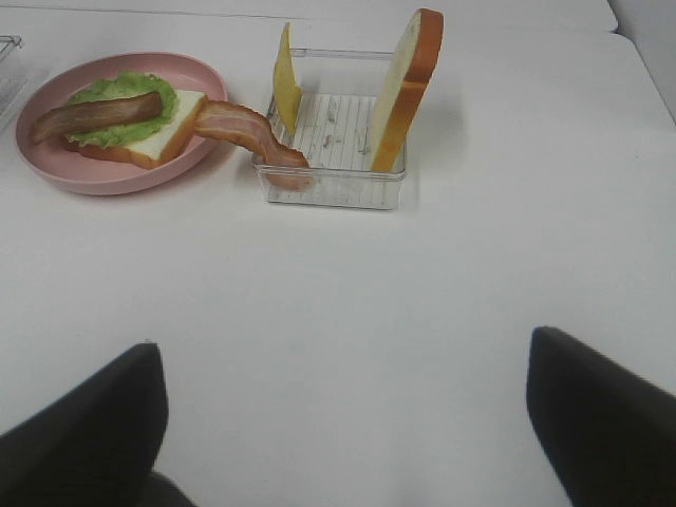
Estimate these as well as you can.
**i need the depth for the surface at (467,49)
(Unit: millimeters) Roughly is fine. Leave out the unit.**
631

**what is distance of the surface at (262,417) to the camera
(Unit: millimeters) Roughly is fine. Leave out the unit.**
348

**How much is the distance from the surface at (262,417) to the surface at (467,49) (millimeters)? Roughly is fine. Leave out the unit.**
487

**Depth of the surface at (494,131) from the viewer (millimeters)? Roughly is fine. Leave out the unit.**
532

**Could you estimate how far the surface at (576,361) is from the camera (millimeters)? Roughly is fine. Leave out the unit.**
99

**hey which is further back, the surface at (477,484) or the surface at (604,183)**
surface at (604,183)

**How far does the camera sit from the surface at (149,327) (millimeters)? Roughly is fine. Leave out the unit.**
394

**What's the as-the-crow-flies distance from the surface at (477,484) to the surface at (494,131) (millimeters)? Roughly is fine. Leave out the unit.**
338

